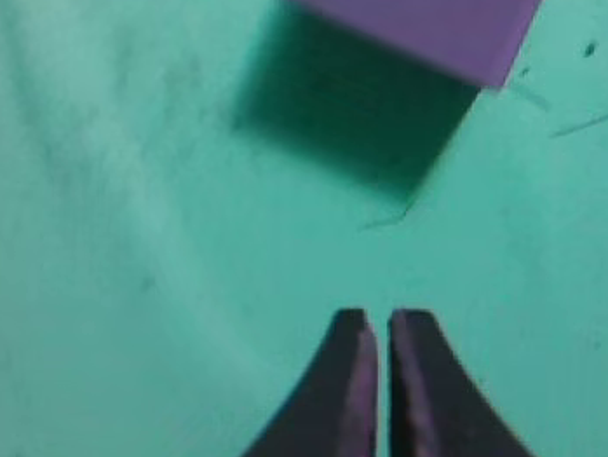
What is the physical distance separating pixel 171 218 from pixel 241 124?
1.37 inches

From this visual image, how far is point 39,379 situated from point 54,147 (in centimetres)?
7.0

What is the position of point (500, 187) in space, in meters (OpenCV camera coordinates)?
(0.056, -0.011, 0.242)

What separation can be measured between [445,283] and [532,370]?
3.6cm

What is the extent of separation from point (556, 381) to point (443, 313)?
1.50 inches

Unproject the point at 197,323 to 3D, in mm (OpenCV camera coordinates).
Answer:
(-31, 28, 263)

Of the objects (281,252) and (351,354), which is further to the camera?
(281,252)

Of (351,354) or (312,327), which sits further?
(312,327)

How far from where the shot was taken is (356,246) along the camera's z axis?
0.826ft

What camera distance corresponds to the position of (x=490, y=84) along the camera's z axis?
0.183 metres

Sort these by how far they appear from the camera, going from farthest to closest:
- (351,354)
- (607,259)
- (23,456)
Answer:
1. (23,456)
2. (607,259)
3. (351,354)

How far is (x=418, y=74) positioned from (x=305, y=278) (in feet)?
0.224

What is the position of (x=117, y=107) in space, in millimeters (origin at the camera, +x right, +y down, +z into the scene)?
(-54, -36, 254)

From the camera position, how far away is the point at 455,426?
0.288 feet

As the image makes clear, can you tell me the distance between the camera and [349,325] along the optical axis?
0.372ft

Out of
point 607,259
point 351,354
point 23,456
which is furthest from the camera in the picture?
point 23,456

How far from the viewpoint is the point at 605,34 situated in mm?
229

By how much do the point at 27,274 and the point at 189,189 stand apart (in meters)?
0.055

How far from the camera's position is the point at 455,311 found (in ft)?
0.824

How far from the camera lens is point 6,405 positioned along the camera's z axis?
27.7 cm

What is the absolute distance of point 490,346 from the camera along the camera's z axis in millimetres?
252

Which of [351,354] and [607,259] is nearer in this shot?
[351,354]

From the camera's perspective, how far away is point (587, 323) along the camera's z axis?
246mm
